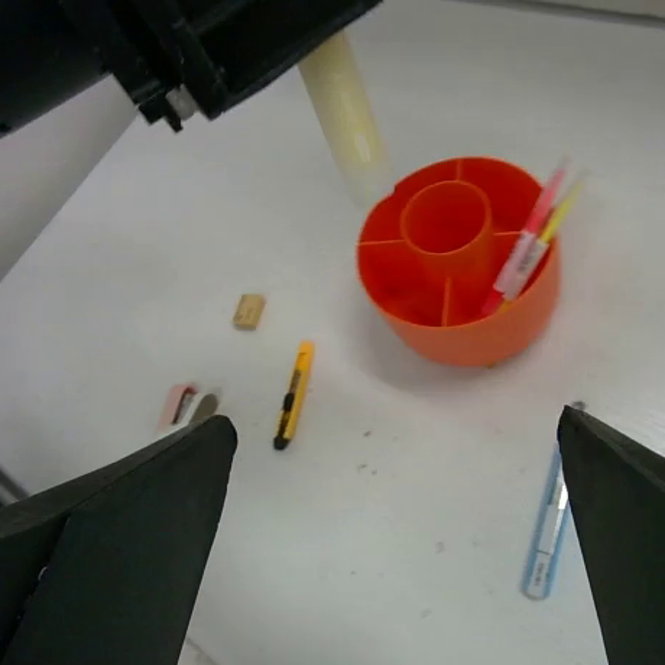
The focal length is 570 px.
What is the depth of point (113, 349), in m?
0.586
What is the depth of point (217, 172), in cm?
65.3
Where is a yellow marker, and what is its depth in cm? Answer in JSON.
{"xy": [294, 396], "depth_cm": 49.4}
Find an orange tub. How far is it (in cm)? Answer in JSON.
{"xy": [461, 252], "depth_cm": 37.9}
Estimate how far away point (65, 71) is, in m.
0.174
